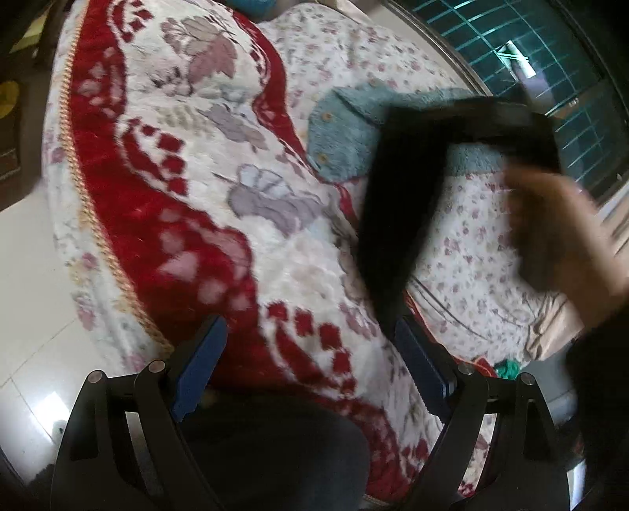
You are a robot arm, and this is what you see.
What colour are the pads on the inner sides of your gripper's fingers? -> Dark blue
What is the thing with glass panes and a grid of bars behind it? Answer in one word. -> Window
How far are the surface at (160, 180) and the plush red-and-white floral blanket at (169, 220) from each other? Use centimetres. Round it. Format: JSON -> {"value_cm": 4}
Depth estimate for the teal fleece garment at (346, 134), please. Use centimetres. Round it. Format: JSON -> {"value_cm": 53}
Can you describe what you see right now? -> I see a bed covered with floral bedding and a red-and-white blanket, with a barred window beside it, a teal piece of cloth on top, and a hand holding a blurry dark object in front of my gripper.
